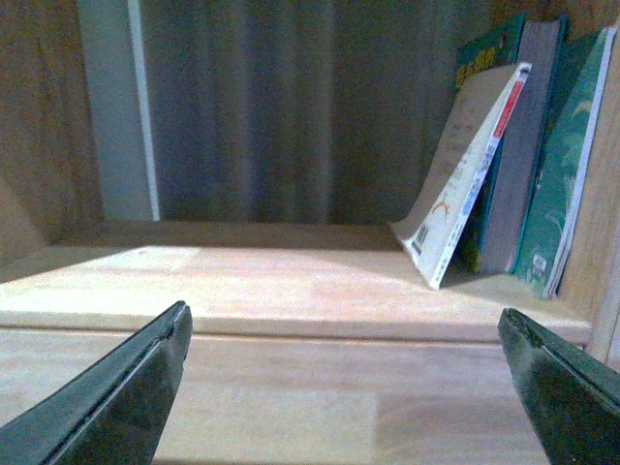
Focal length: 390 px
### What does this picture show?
A gripper's two dark fingers point towards a mostly empty pale wooden shelf with a few books standing at its right end.

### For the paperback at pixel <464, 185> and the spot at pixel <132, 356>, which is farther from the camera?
The paperback at pixel <464, 185> sits farther back.

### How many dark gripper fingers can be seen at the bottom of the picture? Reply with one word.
Two

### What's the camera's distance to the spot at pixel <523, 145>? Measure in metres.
The spot at pixel <523, 145> sits about 0.368 m away.

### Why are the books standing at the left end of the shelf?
The books are actually at the right end of the shelf, not the left.

